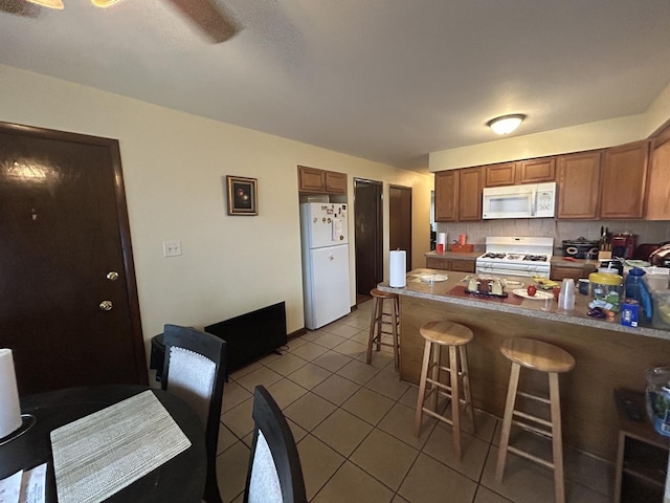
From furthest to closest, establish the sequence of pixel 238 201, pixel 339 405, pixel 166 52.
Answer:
pixel 238 201 > pixel 339 405 > pixel 166 52

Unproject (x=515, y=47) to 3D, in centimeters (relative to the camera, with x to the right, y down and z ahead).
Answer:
(100, -113, 155)

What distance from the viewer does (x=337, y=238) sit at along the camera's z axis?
3.67 m

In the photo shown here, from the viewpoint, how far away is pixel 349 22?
51.6 inches

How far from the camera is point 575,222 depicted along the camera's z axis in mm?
3389

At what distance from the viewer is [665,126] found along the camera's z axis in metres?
2.28

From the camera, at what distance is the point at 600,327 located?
141 cm

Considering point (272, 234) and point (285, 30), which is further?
point (272, 234)

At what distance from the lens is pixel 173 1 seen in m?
1.11

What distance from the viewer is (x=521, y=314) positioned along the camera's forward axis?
5.52 feet

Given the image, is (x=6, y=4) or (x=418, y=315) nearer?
(x=6, y=4)

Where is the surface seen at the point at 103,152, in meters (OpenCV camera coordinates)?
(-1.59, -0.68, 1.92)

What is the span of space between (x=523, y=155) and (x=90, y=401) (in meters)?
4.39

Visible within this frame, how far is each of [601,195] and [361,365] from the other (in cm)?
317

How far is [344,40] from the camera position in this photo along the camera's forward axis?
144 cm

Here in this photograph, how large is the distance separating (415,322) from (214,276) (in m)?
1.83

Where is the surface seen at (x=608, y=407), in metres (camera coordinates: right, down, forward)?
(1.56, 0.89, 1.59)

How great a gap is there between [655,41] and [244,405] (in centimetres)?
347

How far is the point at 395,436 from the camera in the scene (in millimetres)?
1827

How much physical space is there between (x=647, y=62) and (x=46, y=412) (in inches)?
143

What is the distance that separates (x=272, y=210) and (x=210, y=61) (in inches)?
62.1

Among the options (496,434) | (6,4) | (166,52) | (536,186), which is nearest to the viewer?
(6,4)

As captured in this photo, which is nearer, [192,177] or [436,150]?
[192,177]
